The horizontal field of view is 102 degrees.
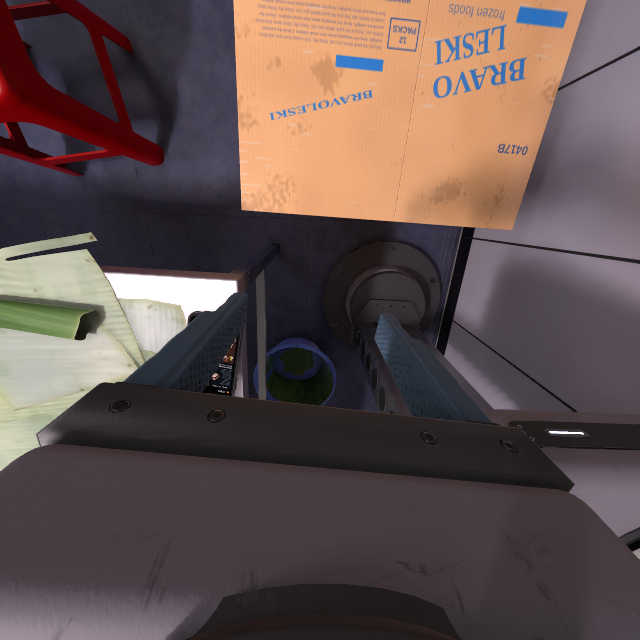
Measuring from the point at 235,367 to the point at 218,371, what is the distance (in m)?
0.025

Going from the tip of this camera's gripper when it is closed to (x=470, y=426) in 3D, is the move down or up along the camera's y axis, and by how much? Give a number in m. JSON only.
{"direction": "down", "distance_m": 0.035}

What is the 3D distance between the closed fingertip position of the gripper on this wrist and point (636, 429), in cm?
29.5

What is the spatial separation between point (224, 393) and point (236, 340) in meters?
0.092

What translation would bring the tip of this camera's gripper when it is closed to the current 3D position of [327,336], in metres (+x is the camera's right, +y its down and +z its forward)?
(0.039, 0.076, 0.957)

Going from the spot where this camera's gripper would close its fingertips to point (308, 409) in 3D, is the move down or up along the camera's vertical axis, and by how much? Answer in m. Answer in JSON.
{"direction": "down", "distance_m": 0.029}

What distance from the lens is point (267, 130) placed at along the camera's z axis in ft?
1.621

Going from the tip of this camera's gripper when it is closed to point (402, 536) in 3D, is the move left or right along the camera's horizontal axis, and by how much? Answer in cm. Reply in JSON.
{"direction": "right", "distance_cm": 2.0}

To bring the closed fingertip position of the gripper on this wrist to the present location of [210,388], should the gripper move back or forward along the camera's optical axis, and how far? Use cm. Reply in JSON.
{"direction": "forward", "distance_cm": 17.3}

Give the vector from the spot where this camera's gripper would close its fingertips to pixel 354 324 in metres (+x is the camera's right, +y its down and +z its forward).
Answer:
(0.136, 0.019, 0.773)

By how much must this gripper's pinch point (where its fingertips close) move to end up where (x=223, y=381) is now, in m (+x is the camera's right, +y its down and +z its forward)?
(-0.135, 0.092, 0.169)

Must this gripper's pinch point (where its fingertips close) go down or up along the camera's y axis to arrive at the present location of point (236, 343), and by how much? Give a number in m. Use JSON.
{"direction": "down", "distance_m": 0.035}

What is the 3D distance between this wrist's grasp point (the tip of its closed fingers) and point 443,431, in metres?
0.143

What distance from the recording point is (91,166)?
2.940ft

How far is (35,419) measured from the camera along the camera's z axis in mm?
403

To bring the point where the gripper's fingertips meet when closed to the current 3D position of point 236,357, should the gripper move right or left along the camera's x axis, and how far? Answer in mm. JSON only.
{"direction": "left", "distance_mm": 112}

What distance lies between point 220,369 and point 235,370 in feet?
0.069

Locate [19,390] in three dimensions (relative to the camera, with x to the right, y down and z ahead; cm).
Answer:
(-44.1, 10.4, 38.2)

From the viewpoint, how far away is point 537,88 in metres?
0.482

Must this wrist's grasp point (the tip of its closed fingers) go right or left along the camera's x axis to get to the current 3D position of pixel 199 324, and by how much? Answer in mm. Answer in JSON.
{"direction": "left", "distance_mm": 59}
